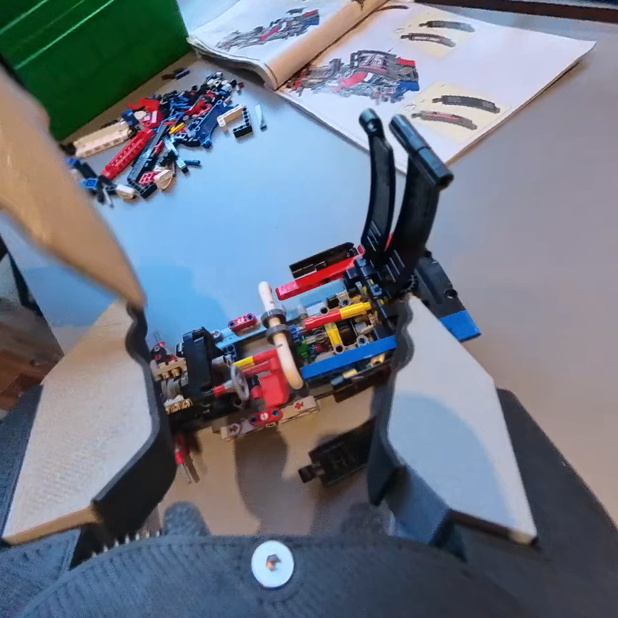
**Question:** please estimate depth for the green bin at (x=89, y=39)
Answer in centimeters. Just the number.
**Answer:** 47

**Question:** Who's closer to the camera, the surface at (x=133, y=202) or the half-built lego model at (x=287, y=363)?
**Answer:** half-built lego model at (x=287, y=363)

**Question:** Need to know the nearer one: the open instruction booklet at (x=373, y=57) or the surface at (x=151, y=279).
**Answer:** surface at (x=151, y=279)

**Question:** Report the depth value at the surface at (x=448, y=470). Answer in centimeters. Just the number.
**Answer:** 7

